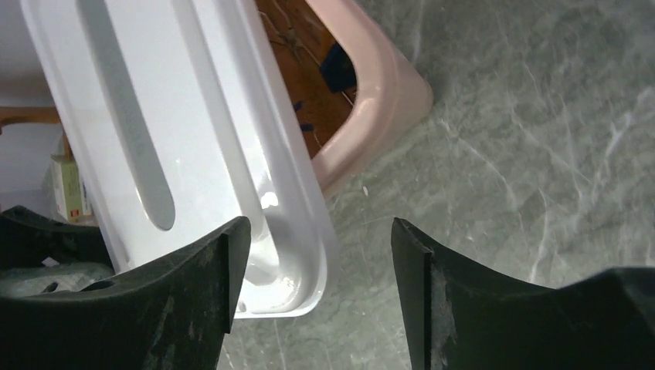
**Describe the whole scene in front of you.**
A white rectangular lid with rounded corners and long grooves is tilted over an open pinkish container. The container rests on a grey marbled surface, and something dark can be seen inside it. Two black gripper fingers reach in from the bottom, and a few unclear items sit at the left edge.

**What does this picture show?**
It shows black gripper fingers near a white lid that is partly covering a pinkish container on a grey marbled surface.

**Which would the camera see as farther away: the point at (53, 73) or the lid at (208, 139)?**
The point at (53, 73).

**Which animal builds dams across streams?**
The beaver

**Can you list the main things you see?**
White lid, pinkish container, dark gripper fingers, grey marbled surface

